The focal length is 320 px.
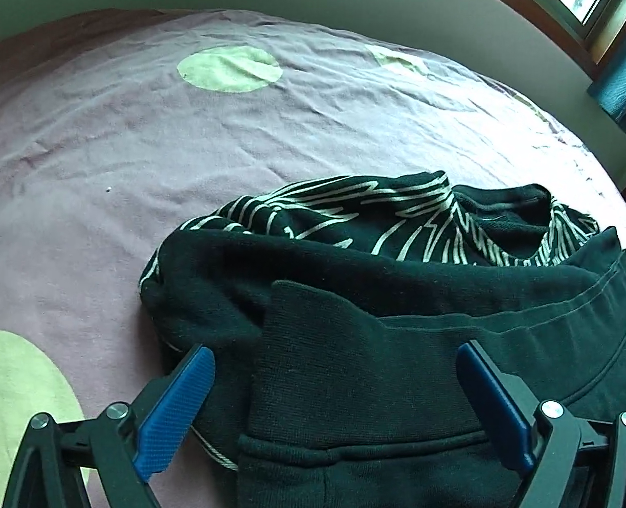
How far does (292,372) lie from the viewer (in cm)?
11.0

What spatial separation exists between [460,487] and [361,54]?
456 mm

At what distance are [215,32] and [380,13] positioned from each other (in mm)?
380

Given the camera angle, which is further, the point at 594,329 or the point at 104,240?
the point at 594,329

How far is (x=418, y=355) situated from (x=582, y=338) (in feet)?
0.55

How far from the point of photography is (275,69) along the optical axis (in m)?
0.28

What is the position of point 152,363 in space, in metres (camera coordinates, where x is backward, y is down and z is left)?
(-0.127, 0.050, 0.075)

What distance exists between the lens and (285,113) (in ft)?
0.83

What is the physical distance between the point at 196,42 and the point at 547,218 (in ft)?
1.43

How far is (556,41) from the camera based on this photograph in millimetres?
561

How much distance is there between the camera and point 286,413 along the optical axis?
0.10m

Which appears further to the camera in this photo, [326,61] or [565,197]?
[565,197]

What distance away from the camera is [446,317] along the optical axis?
153 mm

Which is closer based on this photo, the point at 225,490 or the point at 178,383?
the point at 178,383

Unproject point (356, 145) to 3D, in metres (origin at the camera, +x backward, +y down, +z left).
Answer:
(-0.259, -0.094, -0.037)

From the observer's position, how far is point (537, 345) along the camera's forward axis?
0.517 feet

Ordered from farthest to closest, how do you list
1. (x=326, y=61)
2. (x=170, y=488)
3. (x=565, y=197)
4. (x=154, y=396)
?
(x=565, y=197) > (x=326, y=61) > (x=170, y=488) > (x=154, y=396)

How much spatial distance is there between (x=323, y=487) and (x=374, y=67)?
42.6 centimetres

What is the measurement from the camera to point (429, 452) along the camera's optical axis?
0.351ft

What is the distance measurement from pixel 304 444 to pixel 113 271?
0.13 metres

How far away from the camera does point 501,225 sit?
9.17 inches

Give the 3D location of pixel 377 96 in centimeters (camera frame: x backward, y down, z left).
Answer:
(-31.0, -17.3, -6.8)

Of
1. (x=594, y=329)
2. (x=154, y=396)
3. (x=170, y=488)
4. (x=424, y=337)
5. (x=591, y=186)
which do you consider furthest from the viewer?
(x=591, y=186)
